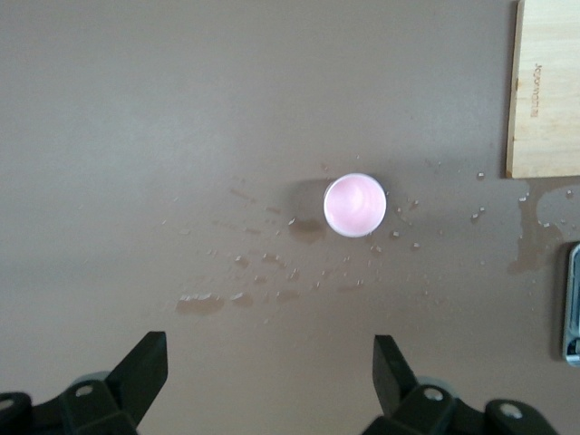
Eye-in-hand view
### Report the point-to-point distance between the surface at (18,21) and the surface at (93,175). (in centimeters)
~21.2 cm

### What's the camera depth reading for the surface at (93,175)? (in centimeters)
~49.6 cm

### What's the z-distance of the surface at (89,174) from the camera? (in centimeters)
~49.6 cm

### Straight-line distance, the surface at (213,44) to the surface at (293,332)? (in centimeters)
~43.4 cm

### What's the length of the vector from the surface at (89,174) to the surface at (241,206)? (in centimeters)
~22.0 cm

